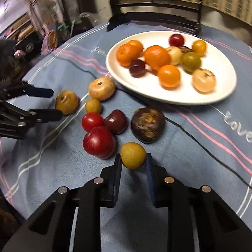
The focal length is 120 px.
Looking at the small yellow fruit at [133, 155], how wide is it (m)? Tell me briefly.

It's about 0.024 m across.

